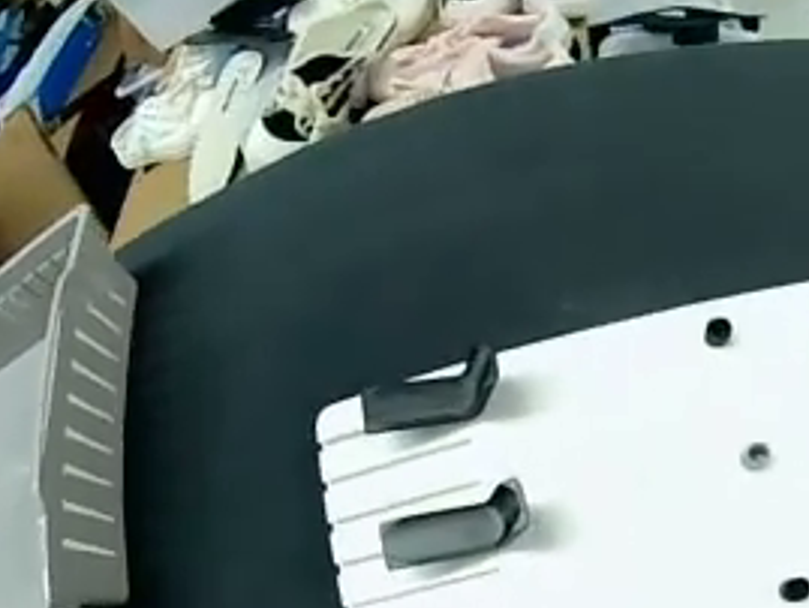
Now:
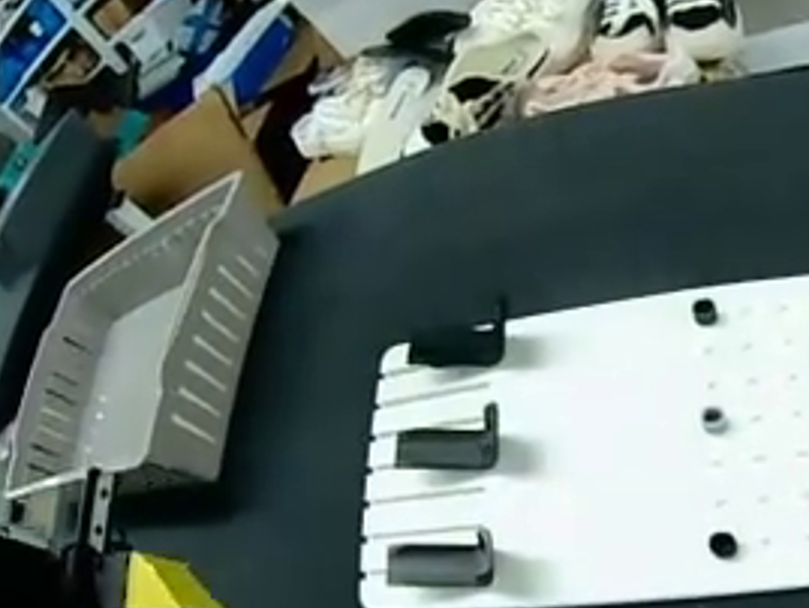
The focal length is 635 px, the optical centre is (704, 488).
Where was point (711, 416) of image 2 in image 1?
[755, 452]
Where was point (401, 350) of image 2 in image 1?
[344, 411]
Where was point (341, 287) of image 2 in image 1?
[232, 334]
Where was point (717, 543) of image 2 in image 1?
[790, 589]
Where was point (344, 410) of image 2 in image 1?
[278, 493]
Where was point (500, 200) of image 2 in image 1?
[420, 205]
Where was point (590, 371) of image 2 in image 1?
[597, 415]
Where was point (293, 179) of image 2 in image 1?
[115, 196]
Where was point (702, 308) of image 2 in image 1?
[715, 329]
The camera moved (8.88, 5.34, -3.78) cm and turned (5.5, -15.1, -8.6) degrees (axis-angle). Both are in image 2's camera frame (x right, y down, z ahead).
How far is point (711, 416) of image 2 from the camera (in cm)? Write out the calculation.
Same point in image 1: (755, 452)
Lens distortion: small
Without the rotation = (755, 452) rotated by (-5.5, 15.1, 8.6) degrees = (931, 534)
Disparity in x = 931 - 711 = 220 px
Pixels from centre = 931 - 704 = 227 px
Depth = (focal length · move right - pixels from centre · move ahead) / disparity = (635 · 8.88 - 227 · (-3.78)) / 220 = (5638.8 - (-858.06)) / 220 = 6496.86 / 220 = 29.5 cm
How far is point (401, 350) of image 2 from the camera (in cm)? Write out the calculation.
Same point in image 1: (344, 411)
Lens distortion: too large to triangulate
Depth by eye ≈ 34.8 cm
